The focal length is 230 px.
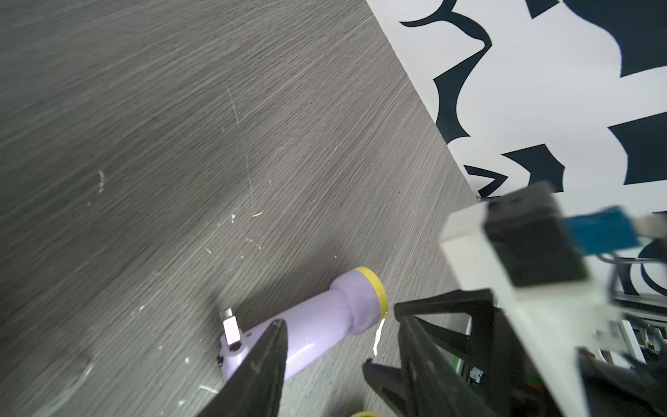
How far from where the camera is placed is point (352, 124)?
259mm

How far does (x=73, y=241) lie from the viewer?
123mm

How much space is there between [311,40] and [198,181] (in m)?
0.18

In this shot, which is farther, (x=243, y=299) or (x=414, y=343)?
(x=243, y=299)

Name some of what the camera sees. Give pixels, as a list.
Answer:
- plug [230,326]

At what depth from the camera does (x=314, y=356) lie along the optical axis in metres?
0.15

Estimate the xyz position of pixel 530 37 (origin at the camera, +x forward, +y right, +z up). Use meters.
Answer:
(0.304, 0.249, 0.200)

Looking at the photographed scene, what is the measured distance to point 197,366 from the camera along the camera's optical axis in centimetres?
14.7

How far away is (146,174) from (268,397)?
142 millimetres

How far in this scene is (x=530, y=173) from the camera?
0.42 m

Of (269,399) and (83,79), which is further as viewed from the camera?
(83,79)

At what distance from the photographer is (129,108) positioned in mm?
144

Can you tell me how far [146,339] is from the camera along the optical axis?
13.5 cm

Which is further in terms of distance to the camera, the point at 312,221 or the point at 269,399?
the point at 312,221

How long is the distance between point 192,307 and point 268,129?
13.5 cm

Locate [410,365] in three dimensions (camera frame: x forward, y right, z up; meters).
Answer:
(0.083, 0.025, -0.055)

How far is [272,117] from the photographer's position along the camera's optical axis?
0.663 feet

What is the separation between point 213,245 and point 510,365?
0.18 meters
